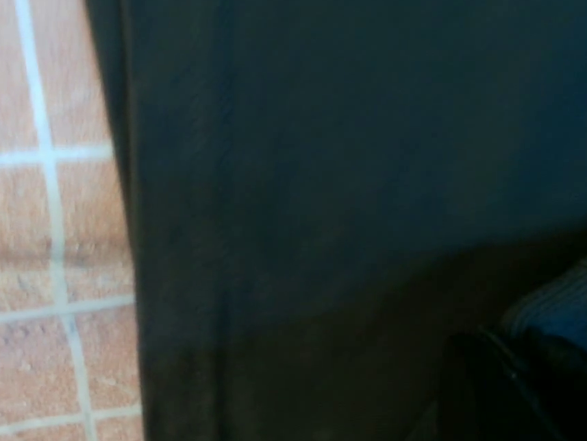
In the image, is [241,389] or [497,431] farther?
[241,389]

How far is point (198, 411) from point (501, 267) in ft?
0.290

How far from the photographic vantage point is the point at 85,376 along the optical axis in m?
0.161

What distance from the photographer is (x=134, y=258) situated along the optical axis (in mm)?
151

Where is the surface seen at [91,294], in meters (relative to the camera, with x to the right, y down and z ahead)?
(-0.051, 0.019, 0.155)

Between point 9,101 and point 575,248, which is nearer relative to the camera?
point 9,101

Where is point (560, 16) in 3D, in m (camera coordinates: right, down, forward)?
(0.065, -0.050, 0.155)

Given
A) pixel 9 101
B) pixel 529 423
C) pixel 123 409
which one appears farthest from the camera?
pixel 123 409

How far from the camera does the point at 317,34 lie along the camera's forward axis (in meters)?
0.145

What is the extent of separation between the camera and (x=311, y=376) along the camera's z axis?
0.552 feet

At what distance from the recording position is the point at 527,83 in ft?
0.514

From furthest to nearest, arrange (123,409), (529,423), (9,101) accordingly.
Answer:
(123,409) > (9,101) > (529,423)

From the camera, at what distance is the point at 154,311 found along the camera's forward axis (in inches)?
6.05

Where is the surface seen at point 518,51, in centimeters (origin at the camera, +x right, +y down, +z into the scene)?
(5.5, -4.1, 15.5)

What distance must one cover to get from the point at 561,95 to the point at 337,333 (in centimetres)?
8.3

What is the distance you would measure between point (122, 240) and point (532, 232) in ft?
0.345

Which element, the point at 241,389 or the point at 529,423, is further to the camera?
the point at 241,389

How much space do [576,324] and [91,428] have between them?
0.404 feet

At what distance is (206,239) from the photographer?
0.151 meters

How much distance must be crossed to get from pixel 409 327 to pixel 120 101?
0.095m

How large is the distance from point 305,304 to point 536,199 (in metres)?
0.065

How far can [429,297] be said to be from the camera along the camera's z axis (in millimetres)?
167

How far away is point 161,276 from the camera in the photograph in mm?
151
